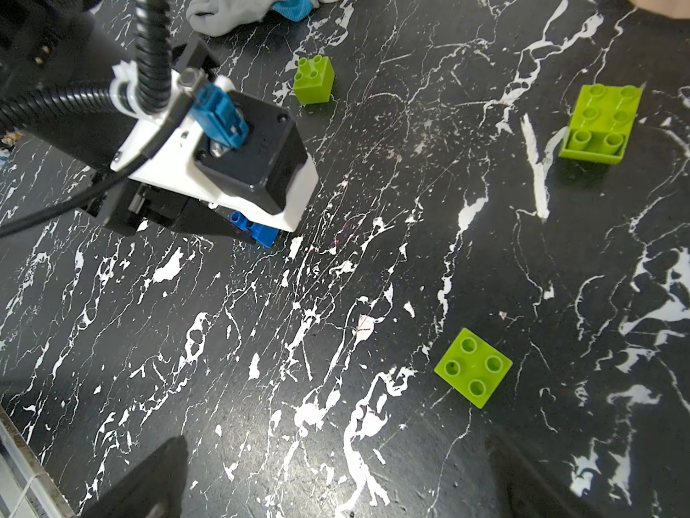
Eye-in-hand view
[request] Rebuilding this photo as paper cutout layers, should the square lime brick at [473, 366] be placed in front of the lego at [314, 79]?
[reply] yes
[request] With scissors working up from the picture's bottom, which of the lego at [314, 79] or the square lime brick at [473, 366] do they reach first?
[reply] the square lime brick
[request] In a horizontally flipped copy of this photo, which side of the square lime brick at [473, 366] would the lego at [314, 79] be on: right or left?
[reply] right
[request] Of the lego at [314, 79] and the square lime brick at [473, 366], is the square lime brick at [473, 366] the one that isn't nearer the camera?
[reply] no
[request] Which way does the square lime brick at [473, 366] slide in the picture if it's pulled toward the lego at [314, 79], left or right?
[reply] left
